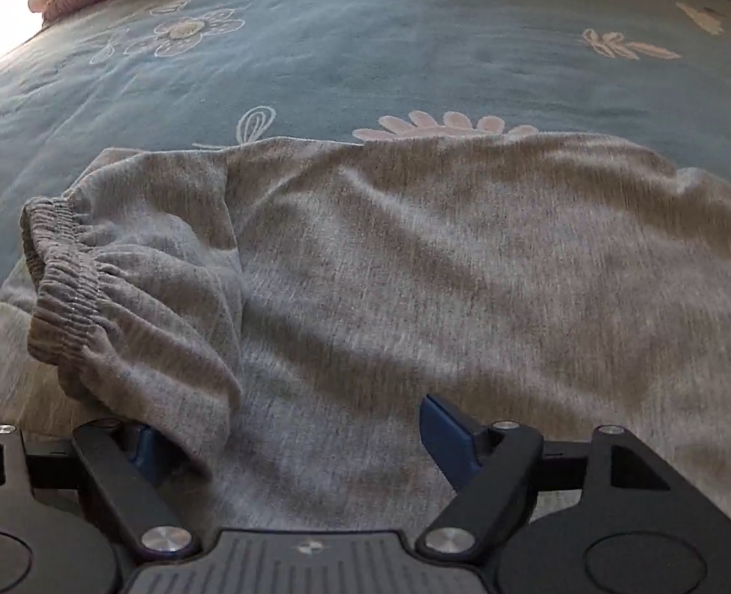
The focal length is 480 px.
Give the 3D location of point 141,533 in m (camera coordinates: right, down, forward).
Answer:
(-0.028, 0.031, 0.051)

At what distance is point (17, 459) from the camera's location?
0.197ft

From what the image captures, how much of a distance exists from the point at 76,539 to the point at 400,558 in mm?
40

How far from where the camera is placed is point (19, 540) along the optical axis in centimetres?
4.2

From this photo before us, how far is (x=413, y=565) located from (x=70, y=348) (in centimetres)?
10.4

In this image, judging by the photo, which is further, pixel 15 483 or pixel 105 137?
pixel 105 137

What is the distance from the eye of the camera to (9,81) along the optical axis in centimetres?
57.2

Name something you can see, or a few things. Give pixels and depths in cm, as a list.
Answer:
- blue flowered bedspread (326, 39): 48.9 cm

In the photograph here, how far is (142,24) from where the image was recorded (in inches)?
26.27

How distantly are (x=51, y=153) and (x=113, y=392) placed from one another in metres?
0.381

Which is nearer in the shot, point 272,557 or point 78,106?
point 272,557

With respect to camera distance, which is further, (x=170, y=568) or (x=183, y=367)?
(x=183, y=367)

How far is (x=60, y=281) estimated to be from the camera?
114 mm

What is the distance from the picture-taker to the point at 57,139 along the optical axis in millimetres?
384

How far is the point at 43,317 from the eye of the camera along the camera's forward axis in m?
0.109

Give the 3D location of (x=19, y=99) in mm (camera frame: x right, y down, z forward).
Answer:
(-466, -274, 491)

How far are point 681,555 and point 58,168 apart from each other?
0.451 meters

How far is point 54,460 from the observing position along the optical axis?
2.75 inches
